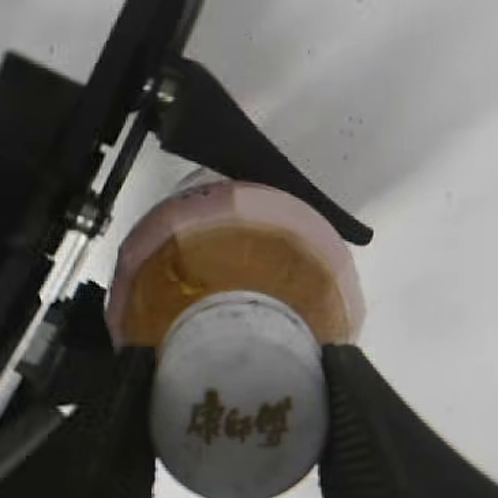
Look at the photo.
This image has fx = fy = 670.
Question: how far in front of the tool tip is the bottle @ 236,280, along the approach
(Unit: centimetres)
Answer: 2.2 centimetres

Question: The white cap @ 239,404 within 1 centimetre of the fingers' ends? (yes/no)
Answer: no

